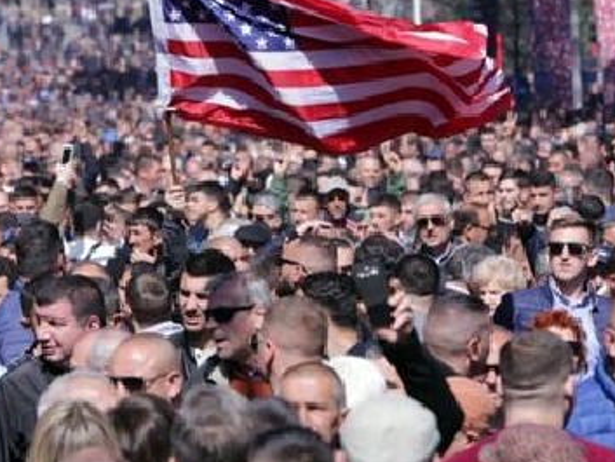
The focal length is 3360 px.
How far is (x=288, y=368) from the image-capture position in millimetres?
9371

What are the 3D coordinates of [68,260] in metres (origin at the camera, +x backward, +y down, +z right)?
(-17.50, 0.15, -1.25)

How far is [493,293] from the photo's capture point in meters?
13.0

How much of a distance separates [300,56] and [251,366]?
5140mm

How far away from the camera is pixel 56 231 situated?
595 inches

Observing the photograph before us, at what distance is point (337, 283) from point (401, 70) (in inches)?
187

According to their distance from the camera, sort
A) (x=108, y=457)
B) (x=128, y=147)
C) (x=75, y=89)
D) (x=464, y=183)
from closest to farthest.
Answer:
1. (x=108, y=457)
2. (x=464, y=183)
3. (x=128, y=147)
4. (x=75, y=89)

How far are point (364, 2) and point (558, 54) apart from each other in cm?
1820

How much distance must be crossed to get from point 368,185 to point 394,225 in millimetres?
5286

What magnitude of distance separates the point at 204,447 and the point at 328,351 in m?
2.99

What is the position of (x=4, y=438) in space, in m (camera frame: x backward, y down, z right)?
(-10.41, 0.64, -0.94)

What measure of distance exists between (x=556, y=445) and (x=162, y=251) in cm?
814

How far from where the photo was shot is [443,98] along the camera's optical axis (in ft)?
52.9

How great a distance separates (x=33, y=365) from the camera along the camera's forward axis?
10933 mm

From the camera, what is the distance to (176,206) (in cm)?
1681

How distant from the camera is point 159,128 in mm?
44875

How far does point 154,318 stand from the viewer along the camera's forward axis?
1185 centimetres

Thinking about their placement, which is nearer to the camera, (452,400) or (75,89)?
(452,400)

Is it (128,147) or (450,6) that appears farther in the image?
(450,6)

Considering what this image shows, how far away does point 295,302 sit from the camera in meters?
9.91

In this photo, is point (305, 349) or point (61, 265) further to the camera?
point (61, 265)

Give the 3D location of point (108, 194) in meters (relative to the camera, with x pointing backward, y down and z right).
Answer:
(-19.71, -0.21, -1.17)

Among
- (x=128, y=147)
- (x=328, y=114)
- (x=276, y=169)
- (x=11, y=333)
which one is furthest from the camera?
(x=128, y=147)
